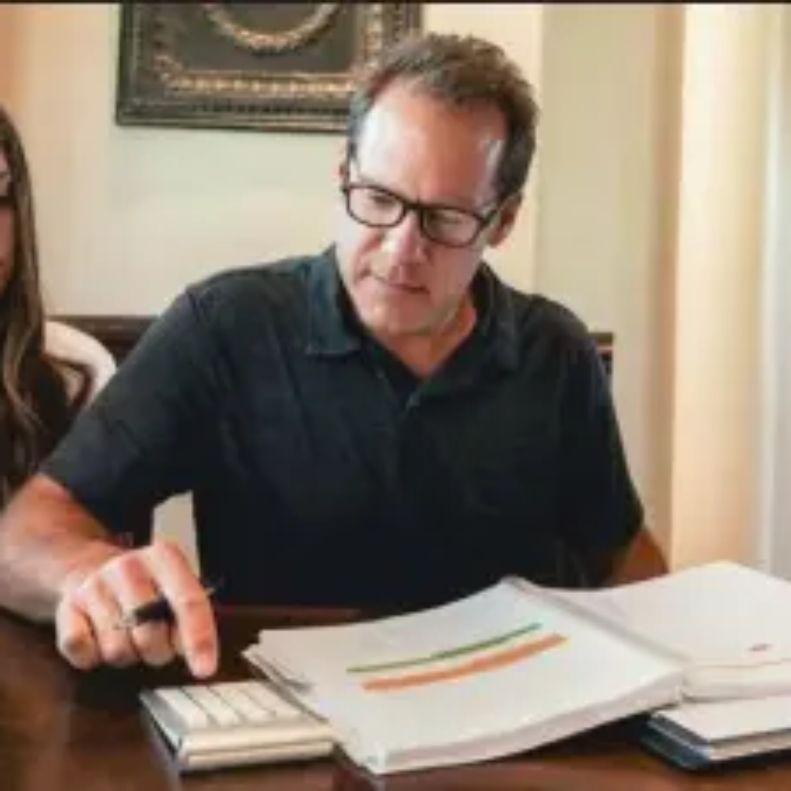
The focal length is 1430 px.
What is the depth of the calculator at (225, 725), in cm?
80.0
